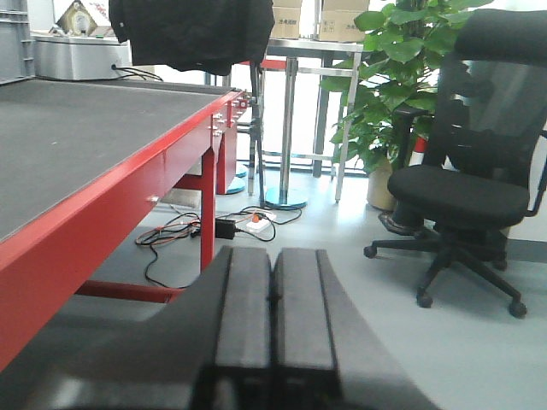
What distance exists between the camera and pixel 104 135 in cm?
84.0

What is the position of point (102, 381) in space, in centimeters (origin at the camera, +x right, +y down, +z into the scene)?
(-2.4, 2.9, 6.1)

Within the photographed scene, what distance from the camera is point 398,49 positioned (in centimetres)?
208.7

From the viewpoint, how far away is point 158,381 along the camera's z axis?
62 millimetres

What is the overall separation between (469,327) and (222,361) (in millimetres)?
1734

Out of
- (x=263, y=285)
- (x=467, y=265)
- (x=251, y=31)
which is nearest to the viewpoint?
(x=263, y=285)

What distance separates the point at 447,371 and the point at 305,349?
1484 millimetres

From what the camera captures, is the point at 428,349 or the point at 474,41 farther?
the point at 474,41

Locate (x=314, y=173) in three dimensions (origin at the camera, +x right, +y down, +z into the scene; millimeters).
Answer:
(368, -74, 3120)

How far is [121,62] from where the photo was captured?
1692mm

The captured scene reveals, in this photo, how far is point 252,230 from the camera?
2207 millimetres

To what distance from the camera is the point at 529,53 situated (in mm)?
1751

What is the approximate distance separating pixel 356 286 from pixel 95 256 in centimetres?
140.4

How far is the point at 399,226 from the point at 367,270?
49.6cm

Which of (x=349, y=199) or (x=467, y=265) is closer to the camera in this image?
(x=467, y=265)

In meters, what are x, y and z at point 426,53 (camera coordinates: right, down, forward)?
(0.820, -0.663, 2.151)

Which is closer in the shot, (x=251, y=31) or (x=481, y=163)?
(x=251, y=31)

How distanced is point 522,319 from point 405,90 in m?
1.20

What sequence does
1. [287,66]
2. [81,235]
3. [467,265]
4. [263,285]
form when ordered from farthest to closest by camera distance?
[287,66] > [467,265] > [81,235] > [263,285]

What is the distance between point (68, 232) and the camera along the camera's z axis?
47.8cm

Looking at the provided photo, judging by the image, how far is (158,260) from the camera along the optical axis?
1.89 meters

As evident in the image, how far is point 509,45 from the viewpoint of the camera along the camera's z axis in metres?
1.78

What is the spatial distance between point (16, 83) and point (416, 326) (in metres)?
1.62
